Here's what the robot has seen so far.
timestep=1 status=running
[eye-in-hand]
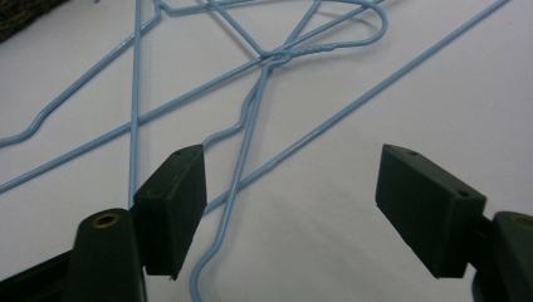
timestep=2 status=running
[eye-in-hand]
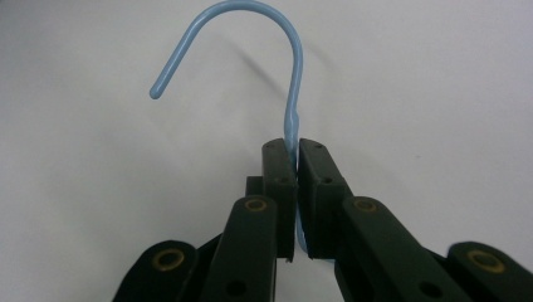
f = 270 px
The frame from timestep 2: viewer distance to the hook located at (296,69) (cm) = 14
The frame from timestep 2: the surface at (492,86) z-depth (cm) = 15
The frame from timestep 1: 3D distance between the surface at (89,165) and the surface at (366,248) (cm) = 19
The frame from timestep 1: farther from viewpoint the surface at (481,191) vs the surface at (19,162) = surface at (19,162)
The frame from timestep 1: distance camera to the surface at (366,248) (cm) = 15
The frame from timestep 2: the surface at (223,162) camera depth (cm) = 13
